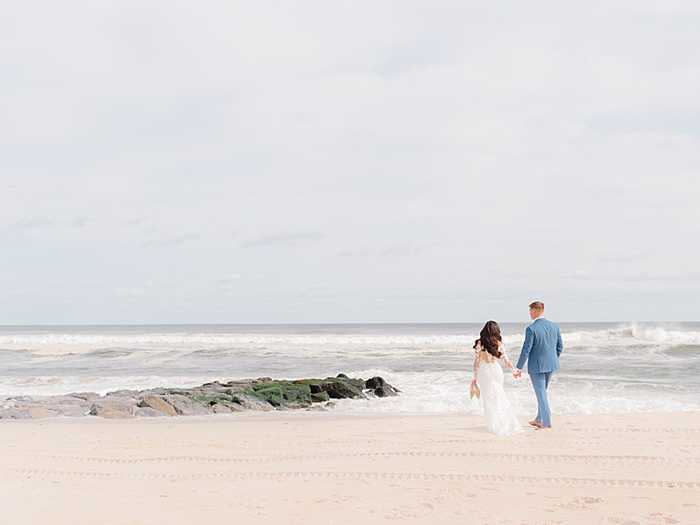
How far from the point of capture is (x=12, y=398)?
15701 millimetres

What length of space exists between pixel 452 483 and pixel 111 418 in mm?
8970

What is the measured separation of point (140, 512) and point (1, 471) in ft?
9.13

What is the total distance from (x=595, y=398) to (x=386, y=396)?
5.31m

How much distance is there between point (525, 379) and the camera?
17201mm

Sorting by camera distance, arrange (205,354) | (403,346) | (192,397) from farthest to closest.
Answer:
1. (403,346)
2. (205,354)
3. (192,397)

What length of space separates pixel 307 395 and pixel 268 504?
10337 millimetres

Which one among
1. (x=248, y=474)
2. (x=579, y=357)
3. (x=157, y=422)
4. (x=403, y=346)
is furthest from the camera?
(x=403, y=346)

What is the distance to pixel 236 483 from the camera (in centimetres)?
566

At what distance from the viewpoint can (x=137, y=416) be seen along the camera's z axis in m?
12.2

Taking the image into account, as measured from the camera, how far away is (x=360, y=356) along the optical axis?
30.8m

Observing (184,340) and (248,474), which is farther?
(184,340)

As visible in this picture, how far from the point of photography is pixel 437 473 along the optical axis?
18.9ft

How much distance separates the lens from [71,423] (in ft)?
37.4

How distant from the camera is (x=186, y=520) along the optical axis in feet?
14.9

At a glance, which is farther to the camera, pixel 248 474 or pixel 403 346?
pixel 403 346

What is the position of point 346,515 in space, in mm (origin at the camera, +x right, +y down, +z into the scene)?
(-30, 2004, 4607)

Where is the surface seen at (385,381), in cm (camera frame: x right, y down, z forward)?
(112, 378, 1836)

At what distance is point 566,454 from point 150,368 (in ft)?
71.4

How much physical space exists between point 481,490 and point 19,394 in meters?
15.7

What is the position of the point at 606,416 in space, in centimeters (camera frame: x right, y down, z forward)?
(420, 254, 942)

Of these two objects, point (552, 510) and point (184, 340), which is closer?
point (552, 510)

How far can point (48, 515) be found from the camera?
4.76 metres
